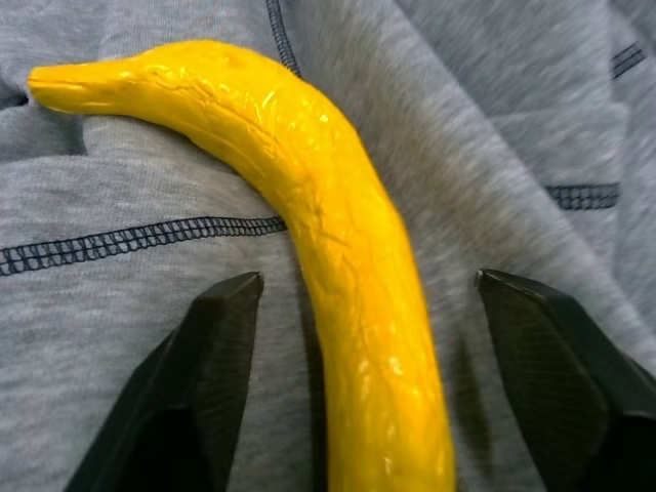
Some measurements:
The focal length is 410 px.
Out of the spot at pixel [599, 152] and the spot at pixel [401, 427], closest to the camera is the spot at pixel [401, 427].
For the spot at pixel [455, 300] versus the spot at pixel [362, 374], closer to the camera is the spot at pixel [362, 374].
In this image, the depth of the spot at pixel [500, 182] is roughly 3.7 inches.
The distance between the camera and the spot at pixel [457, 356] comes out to 4.0 inches.
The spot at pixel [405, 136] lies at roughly 4.3 inches from the camera.
